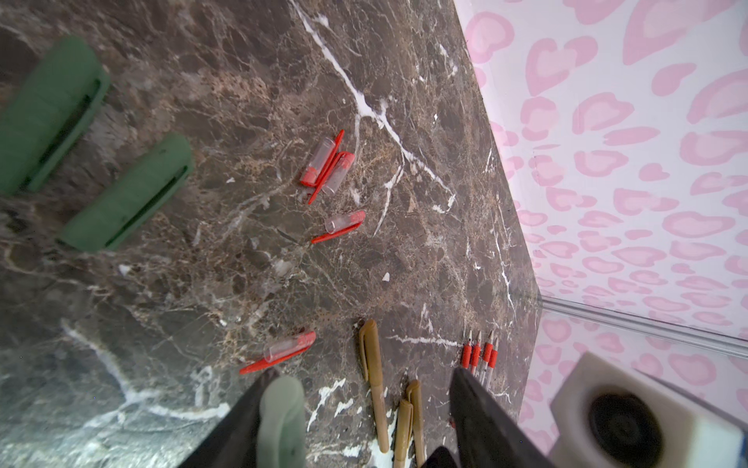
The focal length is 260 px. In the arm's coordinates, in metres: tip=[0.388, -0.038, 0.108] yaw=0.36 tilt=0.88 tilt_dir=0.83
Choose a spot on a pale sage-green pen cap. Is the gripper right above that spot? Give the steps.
Pale sage-green pen cap: pixel (283, 422)
Spot straight below the gripper: (250, 309)
Error right in the image ≈ -0.030 m (as if seen from straight overhead; perspective puts the point's pixel right of the landing spot)
Error up in the image ≈ 0.002 m
Image right, in the arm's axes = (cos(yaw), sin(yaw)) = (cos(0.36), sin(0.36)) = (0.936, 0.352)
Image up, in the arm's axes = (-sin(yaw), cos(yaw)) = (-0.352, 0.936)
Move = error right × image right + error up × image up = -0.030 × (0.936, 0.352) + 0.002 × (-0.352, 0.936) = (-0.029, -0.009) m
Target = tip + move = (0.388, -0.038) + (-0.029, -0.009) = (0.359, -0.047) m
Distance to move = √((-0.029)² + (-0.009)²) = 0.030 m
Lined up (within 0.02 m)? 0.030 ≥ 0.02, so no
